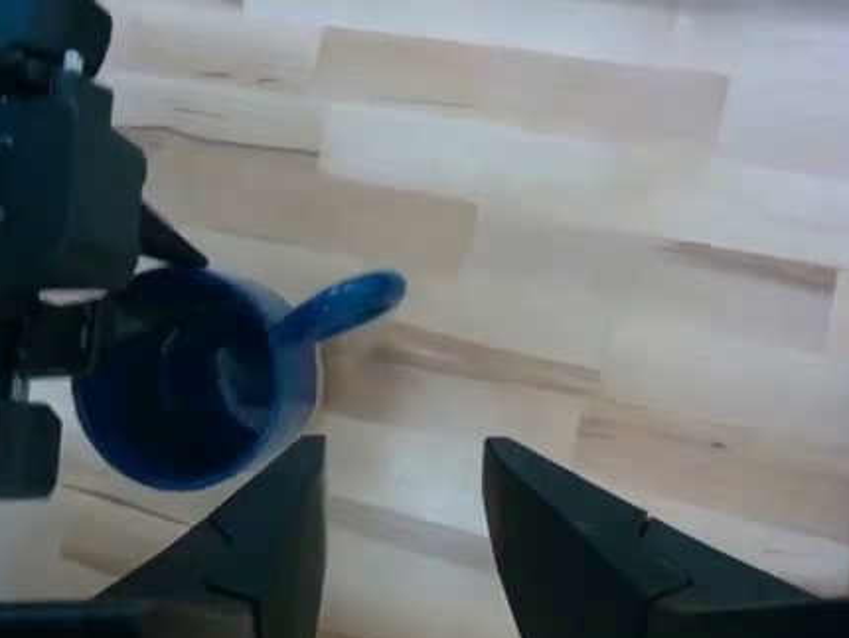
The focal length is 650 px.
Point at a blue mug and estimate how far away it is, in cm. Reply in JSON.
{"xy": [198, 392], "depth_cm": 35.6}
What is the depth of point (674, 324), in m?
0.33
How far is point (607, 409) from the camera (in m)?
0.34
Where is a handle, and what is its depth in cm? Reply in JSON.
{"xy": [360, 297], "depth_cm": 29.0}
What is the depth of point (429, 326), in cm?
35.7
